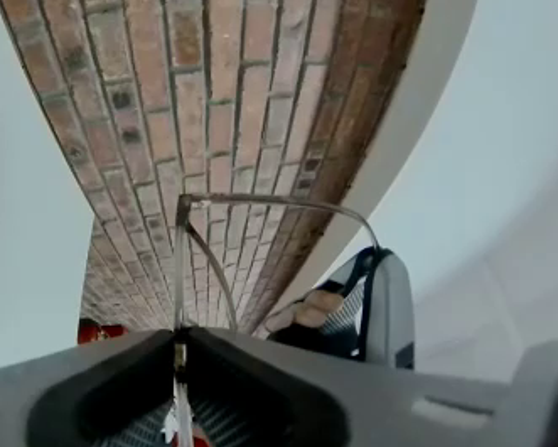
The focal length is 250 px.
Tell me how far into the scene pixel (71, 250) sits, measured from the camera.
Approximately 15 inches.
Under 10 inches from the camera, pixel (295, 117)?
No
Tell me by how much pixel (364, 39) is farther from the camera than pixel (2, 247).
It's 10 inches farther away.
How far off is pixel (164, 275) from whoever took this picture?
36 inches or so.
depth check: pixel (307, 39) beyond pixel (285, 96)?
No
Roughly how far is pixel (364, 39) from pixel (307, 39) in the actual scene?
The distance is about 5 inches.
